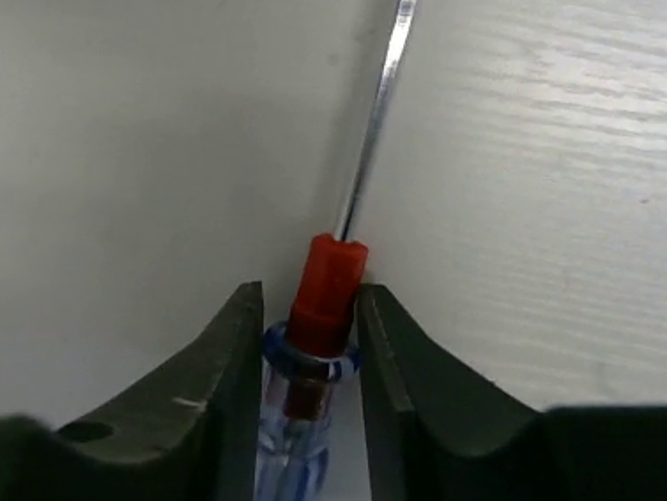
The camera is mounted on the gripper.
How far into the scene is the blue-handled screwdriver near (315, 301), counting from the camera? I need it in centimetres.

Its depth is about 14.1 cm.

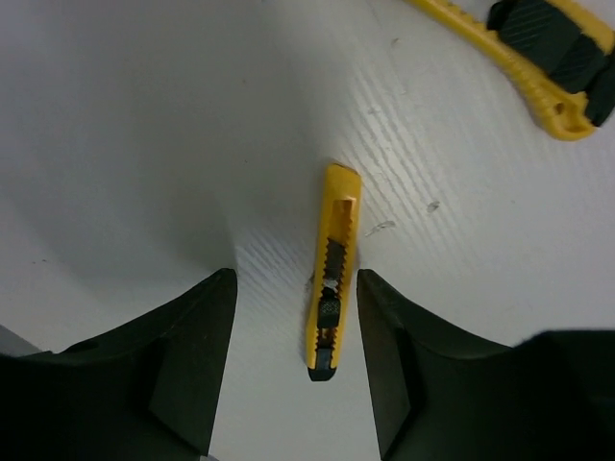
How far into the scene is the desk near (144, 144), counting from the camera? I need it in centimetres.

Its depth is about 12.3 cm.

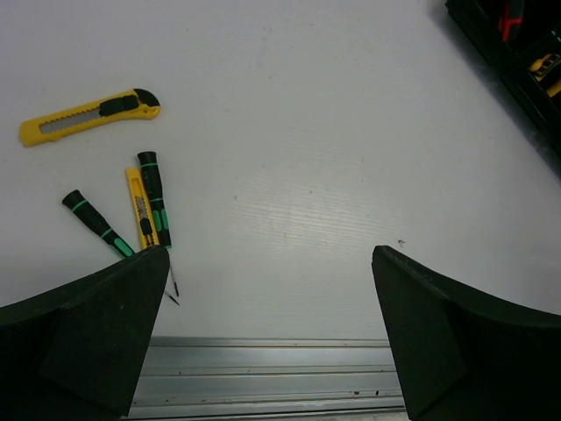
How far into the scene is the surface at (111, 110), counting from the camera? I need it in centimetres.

Its depth is about 32.5 cm.

